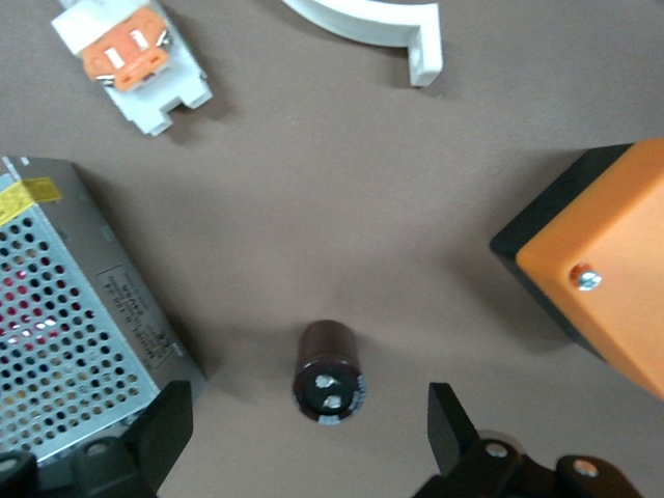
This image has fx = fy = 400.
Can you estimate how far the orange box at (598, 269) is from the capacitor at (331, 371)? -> Roughly 0.104 meters.
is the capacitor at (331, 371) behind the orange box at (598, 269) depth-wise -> yes
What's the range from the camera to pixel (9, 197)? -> 0.151 meters, roughly.
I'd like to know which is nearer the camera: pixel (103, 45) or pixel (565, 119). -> That's pixel (103, 45).
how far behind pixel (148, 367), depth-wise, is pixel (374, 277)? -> 0.033 meters more distance.
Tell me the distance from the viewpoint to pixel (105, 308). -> 0.160 meters or so.
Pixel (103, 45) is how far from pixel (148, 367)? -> They're about 0.129 meters apart.
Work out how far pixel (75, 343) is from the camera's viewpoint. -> Approximately 0.163 meters.
